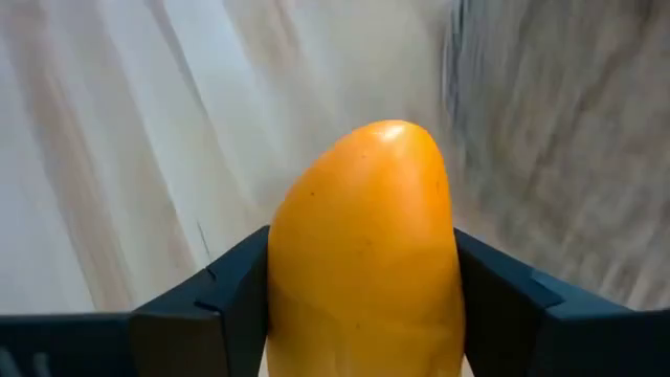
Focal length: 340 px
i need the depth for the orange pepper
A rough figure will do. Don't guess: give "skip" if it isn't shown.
8 cm

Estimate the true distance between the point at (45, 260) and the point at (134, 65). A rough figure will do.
16 cm

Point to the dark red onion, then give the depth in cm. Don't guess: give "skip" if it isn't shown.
skip

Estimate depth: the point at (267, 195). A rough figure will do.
24 cm

